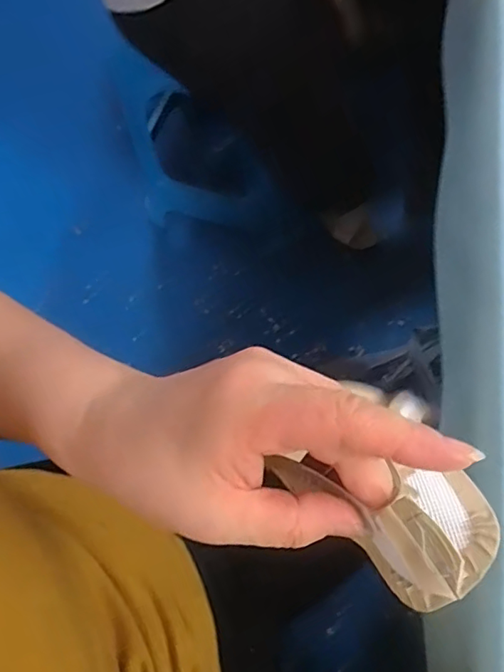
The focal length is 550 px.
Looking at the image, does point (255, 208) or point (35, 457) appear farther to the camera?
point (255, 208)

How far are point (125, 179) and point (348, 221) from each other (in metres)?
0.959

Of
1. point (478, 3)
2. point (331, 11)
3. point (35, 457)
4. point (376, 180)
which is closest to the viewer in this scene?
point (35, 457)

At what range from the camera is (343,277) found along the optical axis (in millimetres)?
1198

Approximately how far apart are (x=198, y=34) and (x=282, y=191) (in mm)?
339

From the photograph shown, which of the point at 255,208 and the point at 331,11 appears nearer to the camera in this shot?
the point at 331,11

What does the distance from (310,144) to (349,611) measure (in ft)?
2.726

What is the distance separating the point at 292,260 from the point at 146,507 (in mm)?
1054

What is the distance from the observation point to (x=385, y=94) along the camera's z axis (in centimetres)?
92.6

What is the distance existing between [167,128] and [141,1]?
1.899 feet

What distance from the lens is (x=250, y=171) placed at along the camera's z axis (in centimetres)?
112.3

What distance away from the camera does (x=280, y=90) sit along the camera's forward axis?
0.920 metres

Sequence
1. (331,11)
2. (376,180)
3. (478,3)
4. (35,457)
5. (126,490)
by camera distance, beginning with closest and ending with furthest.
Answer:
(126,490), (35,457), (478,3), (331,11), (376,180)

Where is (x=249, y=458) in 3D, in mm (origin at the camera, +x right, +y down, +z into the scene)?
(0, 42, 183)

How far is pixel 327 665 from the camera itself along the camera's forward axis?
0.895 metres

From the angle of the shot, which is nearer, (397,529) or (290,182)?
(397,529)

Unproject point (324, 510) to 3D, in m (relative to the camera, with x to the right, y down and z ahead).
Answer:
(0.027, 0.064, 0.195)

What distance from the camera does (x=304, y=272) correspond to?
1217 millimetres

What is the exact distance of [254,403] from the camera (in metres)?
0.177

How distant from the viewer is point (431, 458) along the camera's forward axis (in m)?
0.164

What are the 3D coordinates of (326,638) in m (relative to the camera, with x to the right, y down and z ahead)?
(0.128, 0.521, 0.898)

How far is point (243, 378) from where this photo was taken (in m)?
0.183

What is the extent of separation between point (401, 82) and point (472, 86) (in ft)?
1.564
